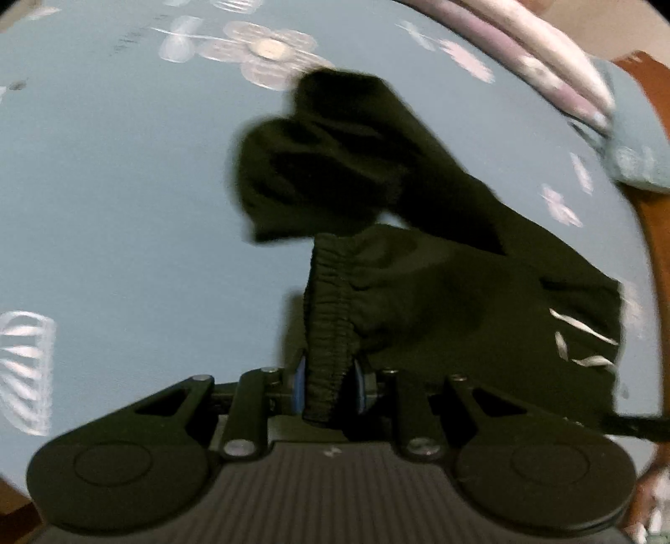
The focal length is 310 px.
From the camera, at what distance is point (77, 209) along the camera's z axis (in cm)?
18.9

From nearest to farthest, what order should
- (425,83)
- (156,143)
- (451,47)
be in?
(156,143)
(425,83)
(451,47)

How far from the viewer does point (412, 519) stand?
0.129 ft

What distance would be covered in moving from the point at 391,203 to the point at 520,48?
2.621 ft

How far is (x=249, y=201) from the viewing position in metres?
0.235

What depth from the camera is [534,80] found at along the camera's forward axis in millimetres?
622

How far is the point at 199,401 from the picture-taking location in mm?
76

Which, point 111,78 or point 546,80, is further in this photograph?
point 546,80

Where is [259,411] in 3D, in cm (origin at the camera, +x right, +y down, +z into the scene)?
(-1.9, 3.3, 7.5)

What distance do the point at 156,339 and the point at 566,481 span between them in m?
0.224

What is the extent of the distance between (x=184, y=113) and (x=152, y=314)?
0.637 feet

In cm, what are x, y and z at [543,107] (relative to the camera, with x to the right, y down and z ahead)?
(57.3, -47.9, 61.6)

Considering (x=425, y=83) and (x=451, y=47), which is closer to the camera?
(x=425, y=83)

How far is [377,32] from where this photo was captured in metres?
0.423

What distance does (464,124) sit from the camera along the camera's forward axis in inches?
15.59

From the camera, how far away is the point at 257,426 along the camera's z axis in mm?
67

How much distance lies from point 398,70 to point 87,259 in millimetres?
462

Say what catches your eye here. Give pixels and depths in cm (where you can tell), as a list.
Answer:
- blue sheet [117,201]: 20.4 cm
- black shorts [440,285]
